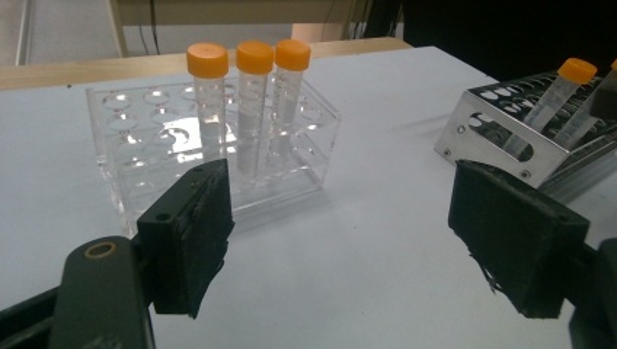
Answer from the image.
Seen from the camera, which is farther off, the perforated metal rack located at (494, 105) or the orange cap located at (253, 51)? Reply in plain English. Given the perforated metal rack located at (494, 105) and the orange cap located at (253, 51), the farther one from the lens is the perforated metal rack.
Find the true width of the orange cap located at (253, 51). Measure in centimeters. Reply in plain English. Edge to edge, the orange cap located at (253, 51) spans 2.0 cm.
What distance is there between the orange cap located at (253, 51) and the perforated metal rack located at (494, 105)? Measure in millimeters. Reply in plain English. The distance of the orange cap located at (253, 51) from the perforated metal rack located at (494, 105) is about 228 mm.
